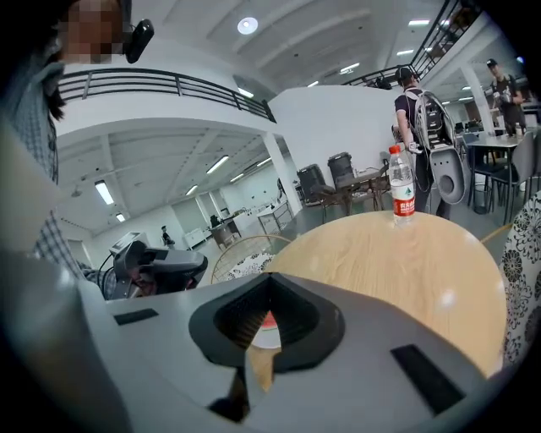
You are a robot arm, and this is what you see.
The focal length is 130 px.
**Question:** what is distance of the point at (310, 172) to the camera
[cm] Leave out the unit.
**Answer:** 305

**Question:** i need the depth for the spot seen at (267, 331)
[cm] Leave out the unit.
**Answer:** 19

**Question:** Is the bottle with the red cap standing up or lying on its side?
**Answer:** The bottle is standing upright.

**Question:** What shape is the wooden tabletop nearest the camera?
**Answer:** Round

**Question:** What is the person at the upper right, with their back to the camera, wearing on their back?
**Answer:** A backpack-like device

